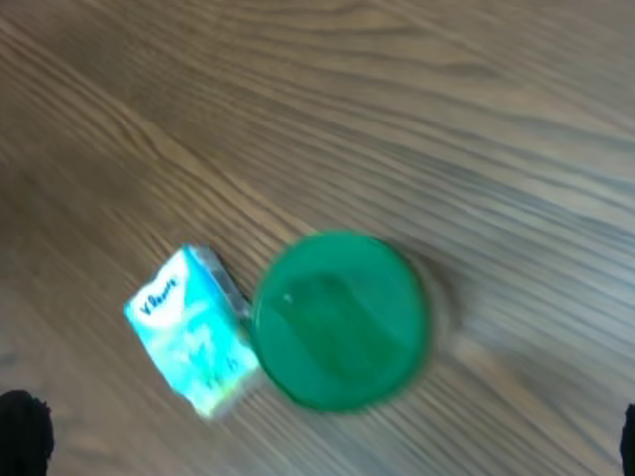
How far does the teal packet at (x=186, y=312) sit to either side of the jaws, in cm? No need to be exact.
Answer:
8 centimetres left
How far must I push the gripper forward so the fingertips line up with the green lid at (x=342, y=323), in cm? No need to be exact.
Answer:
10 centimetres
how far forward must the claw go to be level with the teal packet at (x=186, y=312)
Report lengths in cm. No need to be exact.
Answer:
17 centimetres
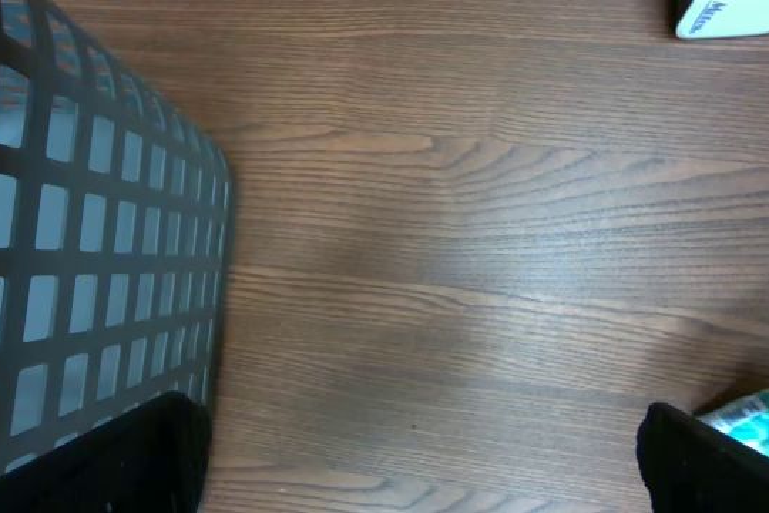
How far does the teal packet at (x=754, y=419) sit to either side of the jaws, in cm? No need to be exact.
Answer:
24 centimetres right
How far must I push the gripper forward so the fingertips line up with the teal packet at (x=754, y=419), in cm? No need to be exact.
Answer:
17 centimetres
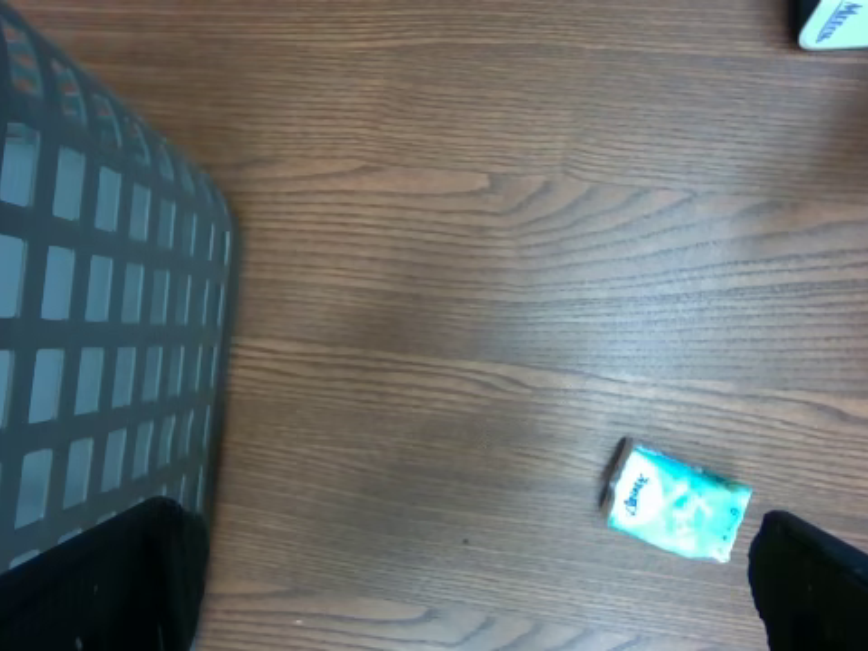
How far does the teal packet at (x=673, y=505) sit to either side of the jaws, in cm? No need to be exact.
Answer:
12 centimetres right
How far must I push the gripper forward so the fingertips line up with the teal packet at (x=673, y=505), in cm? No need to be exact.
Answer:
19 centimetres
